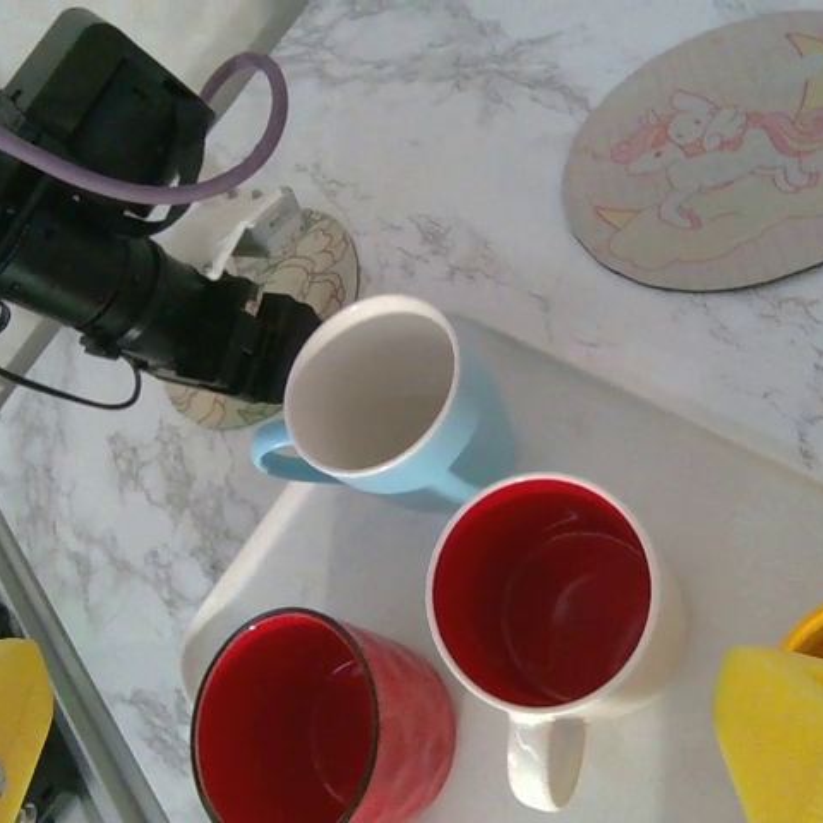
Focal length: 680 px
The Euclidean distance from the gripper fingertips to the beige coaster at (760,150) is 14.4 in.
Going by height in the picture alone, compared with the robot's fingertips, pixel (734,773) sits lower.
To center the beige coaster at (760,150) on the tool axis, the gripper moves 7.7 in right and 2.1 in up.
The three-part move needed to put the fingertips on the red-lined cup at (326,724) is 1.1 in left, 8.0 in down and 6.6 in forward.
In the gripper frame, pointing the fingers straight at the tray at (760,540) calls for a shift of 6.2 in right and 3.6 in down.
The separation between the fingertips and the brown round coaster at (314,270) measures 16.3 in.
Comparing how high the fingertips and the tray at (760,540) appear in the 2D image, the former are lower.
